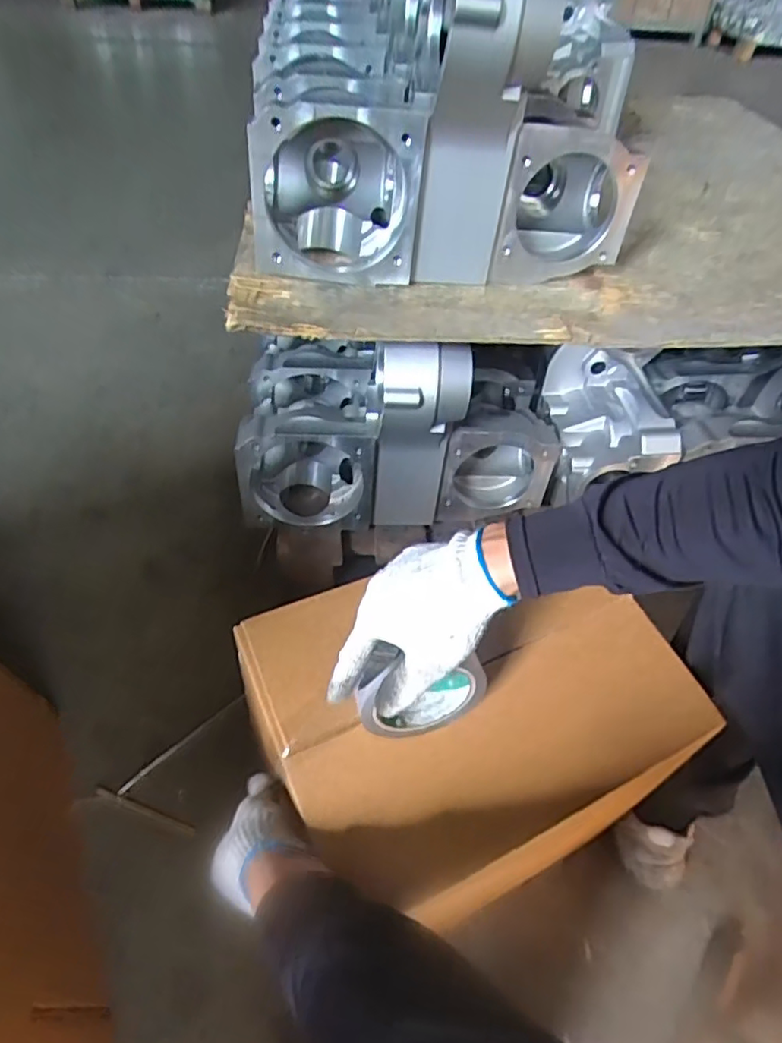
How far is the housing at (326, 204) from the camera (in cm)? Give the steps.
Edge pixels: (337, 104), (337, 282)
Real size ≈ 21.1 cm
Apparent size = 282 - 104 = 178 px
Focal length ≈ 600 px
Depth = focal length × real size / apparent size = 600 × 21.1 / 178 = 71.1 cm
